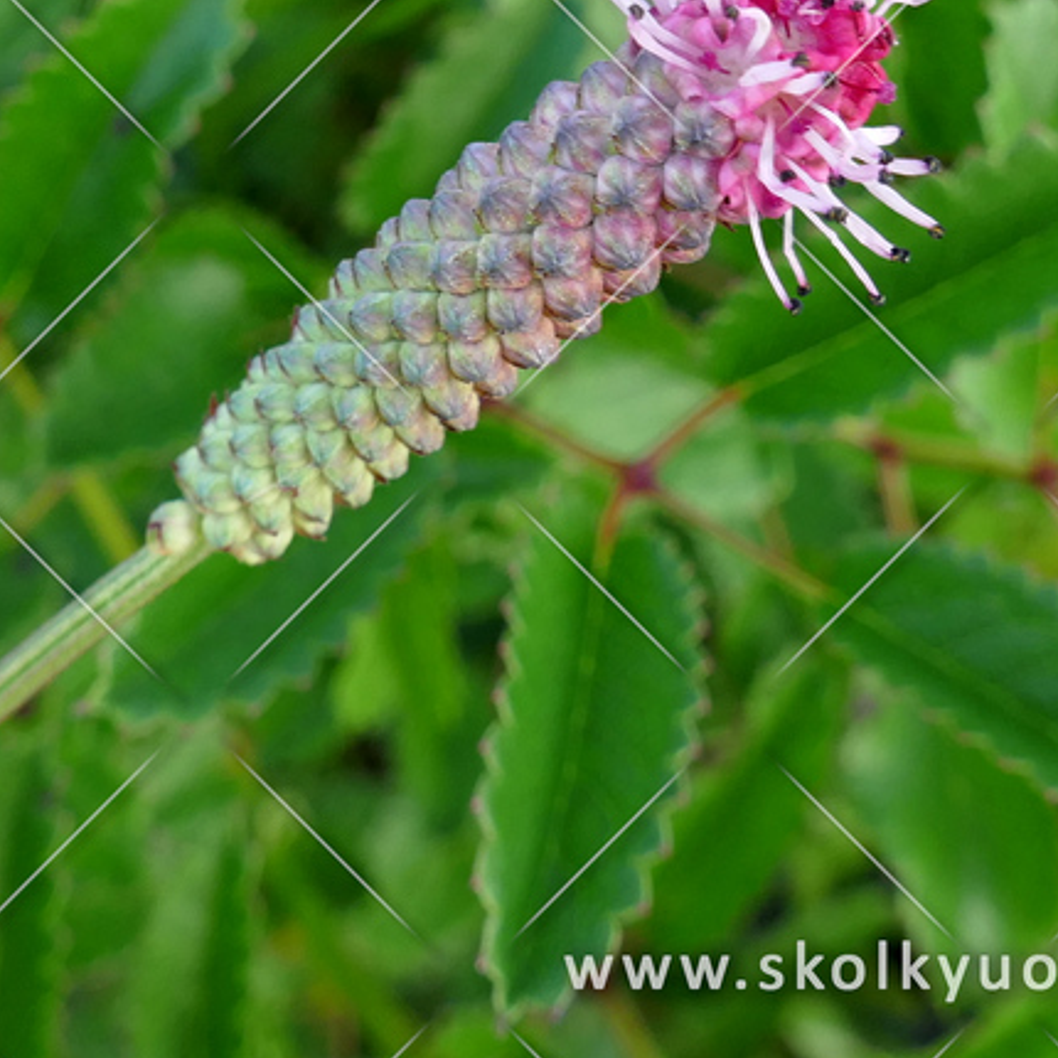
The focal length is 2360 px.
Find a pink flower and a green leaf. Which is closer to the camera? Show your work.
Pink flower: pixel (776, 65), depth ≈ 13.5 cm
Green leaf: pixel (584, 754), depth ≈ 17.6 cm
Depths: 13.5 < 17.6
Answer: pink flower
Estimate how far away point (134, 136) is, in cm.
19.4
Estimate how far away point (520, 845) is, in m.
0.17
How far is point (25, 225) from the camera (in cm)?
20.0
